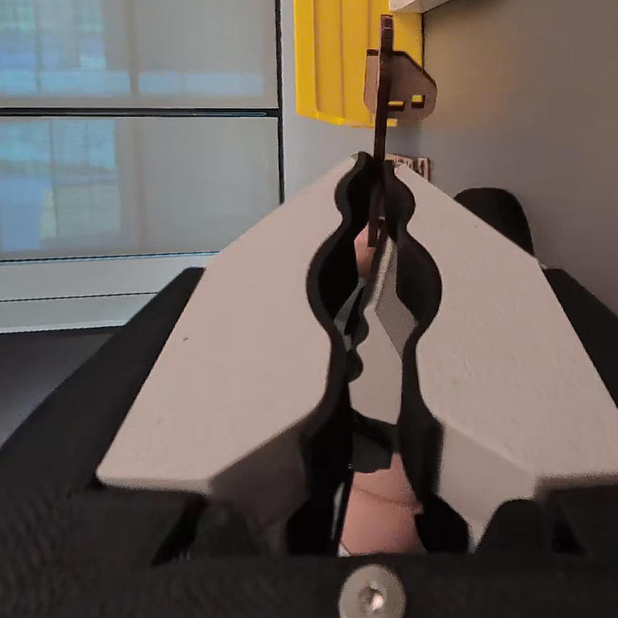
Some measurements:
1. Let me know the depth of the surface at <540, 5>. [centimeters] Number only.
27.5
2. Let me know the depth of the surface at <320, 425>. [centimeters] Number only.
7.5
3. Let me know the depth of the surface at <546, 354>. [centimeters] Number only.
7.8
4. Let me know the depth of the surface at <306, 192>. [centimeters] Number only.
11.3
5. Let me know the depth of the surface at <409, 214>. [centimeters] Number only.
10.7
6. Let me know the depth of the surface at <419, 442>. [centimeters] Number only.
7.5
